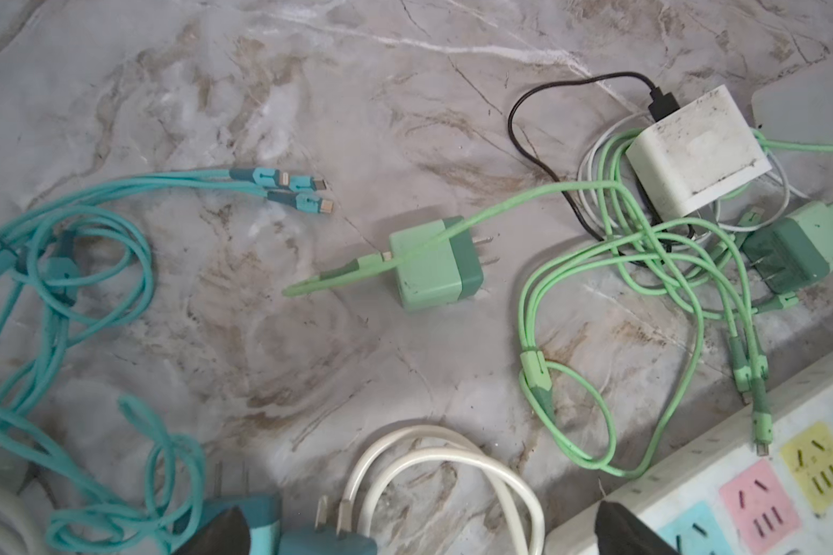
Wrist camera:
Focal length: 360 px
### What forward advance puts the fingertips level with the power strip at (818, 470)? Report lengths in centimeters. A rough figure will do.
About 7cm.

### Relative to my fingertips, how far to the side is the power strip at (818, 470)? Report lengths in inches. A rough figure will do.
That's 8in right.

